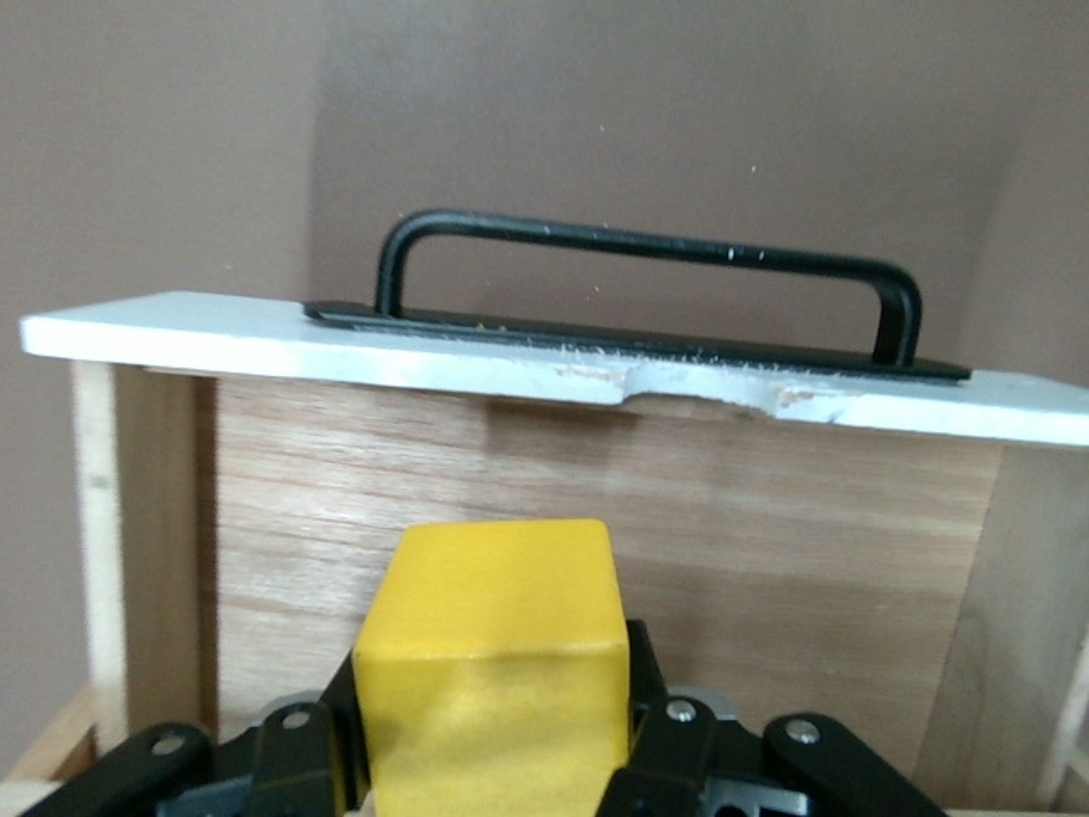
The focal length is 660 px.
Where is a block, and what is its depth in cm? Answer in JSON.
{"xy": [489, 656], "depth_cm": 11.9}
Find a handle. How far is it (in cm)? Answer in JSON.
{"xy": [902, 305], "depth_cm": 19.4}
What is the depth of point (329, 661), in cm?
23.8
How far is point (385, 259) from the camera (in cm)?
17.7
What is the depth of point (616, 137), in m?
0.322
